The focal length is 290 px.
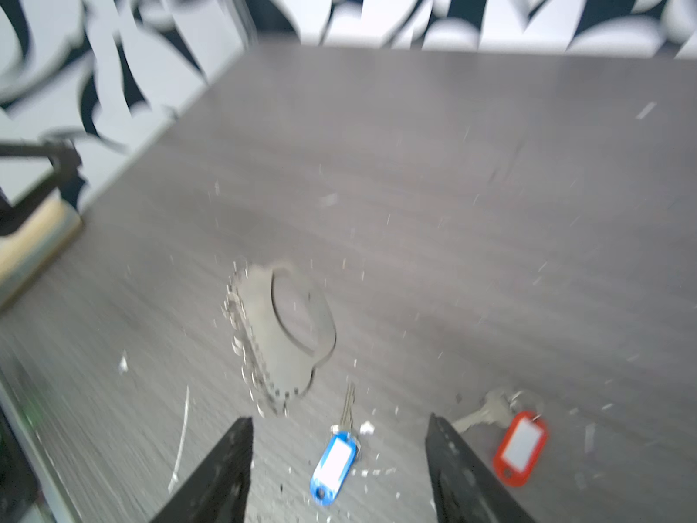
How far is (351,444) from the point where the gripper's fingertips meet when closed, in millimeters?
158

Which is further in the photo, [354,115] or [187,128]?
[187,128]

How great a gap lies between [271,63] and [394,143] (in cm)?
38.2

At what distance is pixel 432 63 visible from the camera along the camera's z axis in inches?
18.39

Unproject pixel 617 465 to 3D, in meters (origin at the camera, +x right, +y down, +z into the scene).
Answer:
(0.175, 0.124, 0.193)

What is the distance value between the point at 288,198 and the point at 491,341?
0.926ft

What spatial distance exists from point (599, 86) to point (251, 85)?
550 mm

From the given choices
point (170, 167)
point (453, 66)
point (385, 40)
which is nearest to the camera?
point (453, 66)

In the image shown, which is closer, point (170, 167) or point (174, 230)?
point (174, 230)

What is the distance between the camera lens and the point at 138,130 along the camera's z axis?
59.6 cm

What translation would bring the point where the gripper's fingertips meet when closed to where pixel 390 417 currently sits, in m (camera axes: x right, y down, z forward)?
(0.037, 0.067, 0.141)

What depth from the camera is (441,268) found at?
28.9cm

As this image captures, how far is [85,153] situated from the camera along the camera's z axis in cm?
53.7

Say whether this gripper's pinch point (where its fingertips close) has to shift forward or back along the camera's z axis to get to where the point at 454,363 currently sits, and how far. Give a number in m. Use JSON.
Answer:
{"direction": "forward", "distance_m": 0.150}

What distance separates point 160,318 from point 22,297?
27.0 centimetres

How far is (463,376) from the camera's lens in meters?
0.238

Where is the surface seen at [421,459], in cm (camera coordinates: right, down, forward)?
(5.4, 13.8, 21.7)

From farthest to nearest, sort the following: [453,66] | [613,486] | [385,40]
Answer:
1. [385,40]
2. [453,66]
3. [613,486]

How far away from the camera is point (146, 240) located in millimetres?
413

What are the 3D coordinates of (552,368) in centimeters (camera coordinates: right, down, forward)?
(15.6, 7.7, 22.7)

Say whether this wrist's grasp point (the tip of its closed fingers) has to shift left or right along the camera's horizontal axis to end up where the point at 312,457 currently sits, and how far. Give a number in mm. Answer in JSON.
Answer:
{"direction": "left", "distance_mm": 26}

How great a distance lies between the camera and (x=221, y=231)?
0.387 m

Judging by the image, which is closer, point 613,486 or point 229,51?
point 613,486

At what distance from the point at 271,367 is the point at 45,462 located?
0.248 meters

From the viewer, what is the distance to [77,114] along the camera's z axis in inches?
20.19

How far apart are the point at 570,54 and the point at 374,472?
527 mm

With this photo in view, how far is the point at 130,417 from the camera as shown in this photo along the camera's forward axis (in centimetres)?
28.5
